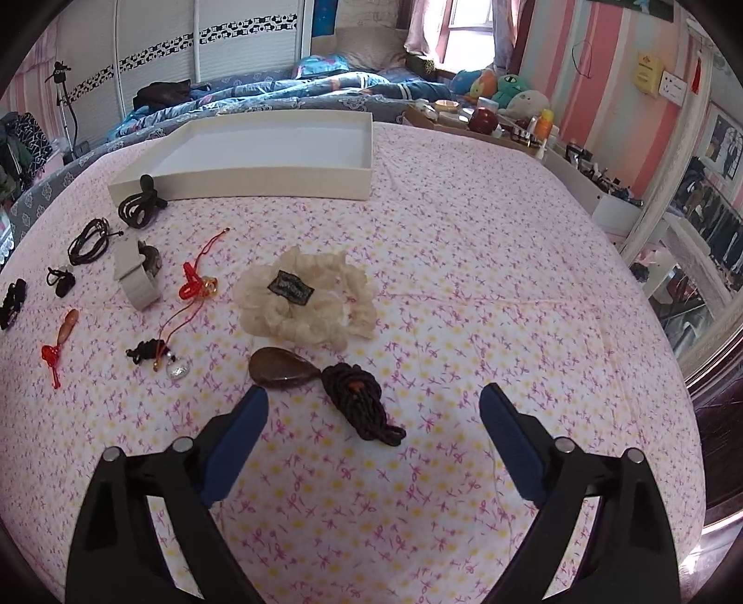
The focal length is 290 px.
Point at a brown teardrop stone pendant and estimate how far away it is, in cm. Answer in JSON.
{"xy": [272, 368], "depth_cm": 14.3}
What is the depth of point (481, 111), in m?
0.52
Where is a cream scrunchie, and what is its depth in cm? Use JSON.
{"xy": [269, 315], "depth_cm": 14.3}
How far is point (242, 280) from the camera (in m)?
0.17
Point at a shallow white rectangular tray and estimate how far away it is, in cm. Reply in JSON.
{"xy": [292, 152], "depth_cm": 32.4}
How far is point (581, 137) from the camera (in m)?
0.65
